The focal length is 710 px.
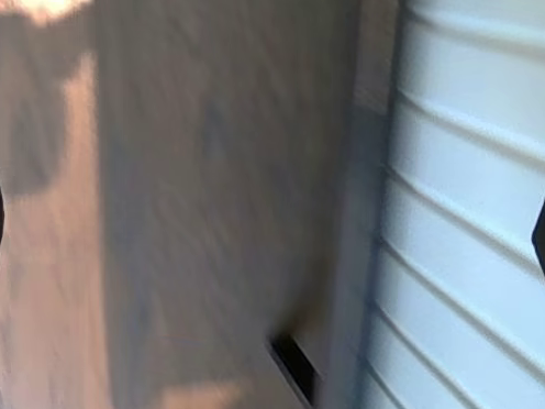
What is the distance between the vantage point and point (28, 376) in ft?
1.56

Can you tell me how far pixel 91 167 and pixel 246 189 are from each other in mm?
107

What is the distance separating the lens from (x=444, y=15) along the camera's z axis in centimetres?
29.3

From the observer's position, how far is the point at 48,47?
41.2cm

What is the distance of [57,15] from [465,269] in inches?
10.67

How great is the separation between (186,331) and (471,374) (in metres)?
0.27

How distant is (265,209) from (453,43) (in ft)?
0.77

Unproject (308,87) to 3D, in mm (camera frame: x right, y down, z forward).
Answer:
(22, -77, 478)

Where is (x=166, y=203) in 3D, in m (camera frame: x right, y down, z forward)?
(-0.072, 0.000, 0.469)

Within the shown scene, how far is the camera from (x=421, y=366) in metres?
0.32

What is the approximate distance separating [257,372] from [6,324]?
0.19 m

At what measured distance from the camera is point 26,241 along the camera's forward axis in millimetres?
444

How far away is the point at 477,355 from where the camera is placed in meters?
0.28

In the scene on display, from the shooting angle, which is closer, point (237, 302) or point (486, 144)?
point (486, 144)

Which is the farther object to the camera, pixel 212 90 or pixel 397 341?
pixel 212 90

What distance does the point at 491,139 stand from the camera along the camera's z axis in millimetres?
266

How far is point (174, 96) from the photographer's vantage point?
1.468 ft

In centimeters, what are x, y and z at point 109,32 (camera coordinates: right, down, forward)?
(-9.8, -10.3, 42.1)

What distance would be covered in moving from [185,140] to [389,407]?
0.694ft

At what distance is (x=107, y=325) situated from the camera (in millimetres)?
485
